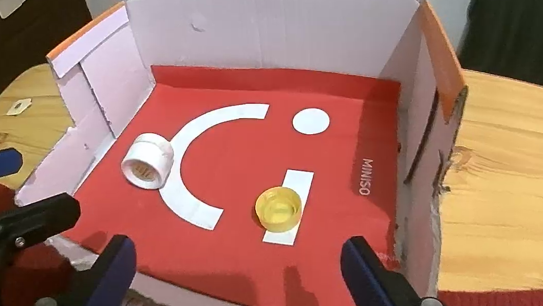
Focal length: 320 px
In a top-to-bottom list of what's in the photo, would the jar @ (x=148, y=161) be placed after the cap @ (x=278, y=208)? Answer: No
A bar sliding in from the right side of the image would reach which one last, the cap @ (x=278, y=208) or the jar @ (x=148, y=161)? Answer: The jar
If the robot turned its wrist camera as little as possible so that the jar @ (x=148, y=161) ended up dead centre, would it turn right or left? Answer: Left
